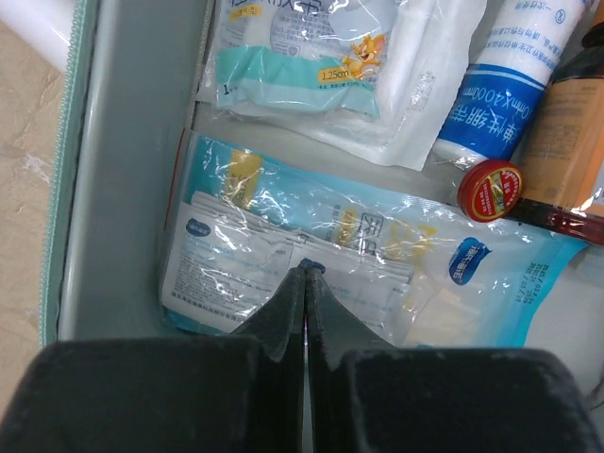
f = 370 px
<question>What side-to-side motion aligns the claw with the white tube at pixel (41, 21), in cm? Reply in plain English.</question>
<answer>10.5 centimeters to the left to line up with the white tube at pixel (41, 21).</answer>
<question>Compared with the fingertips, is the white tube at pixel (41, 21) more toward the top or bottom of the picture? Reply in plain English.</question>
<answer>The white tube at pixel (41, 21) is nearer the top of the picture than the fingertips.</answer>
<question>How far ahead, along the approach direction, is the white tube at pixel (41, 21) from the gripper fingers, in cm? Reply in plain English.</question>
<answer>About 7.5 centimeters.</answer>
